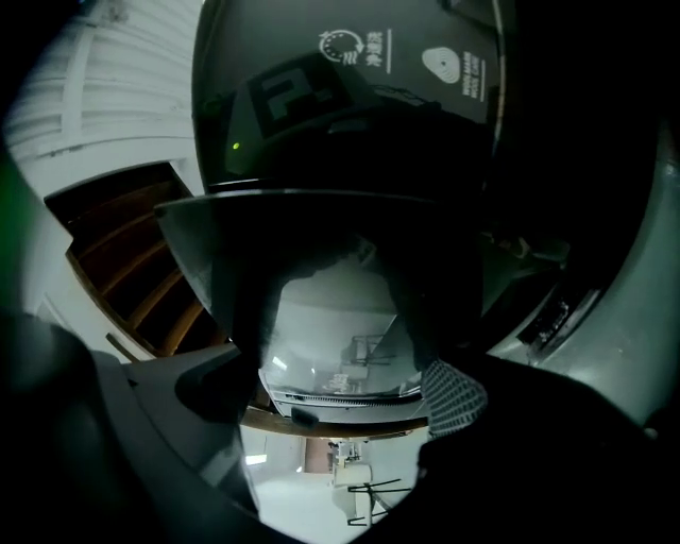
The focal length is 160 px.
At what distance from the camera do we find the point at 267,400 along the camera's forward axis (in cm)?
105.1

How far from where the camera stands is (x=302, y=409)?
1.603 feet

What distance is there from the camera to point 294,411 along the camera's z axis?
497 mm

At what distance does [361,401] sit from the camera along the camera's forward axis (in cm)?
44.5

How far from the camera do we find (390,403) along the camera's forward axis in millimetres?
445

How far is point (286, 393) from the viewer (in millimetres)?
447

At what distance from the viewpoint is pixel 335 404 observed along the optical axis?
460 millimetres
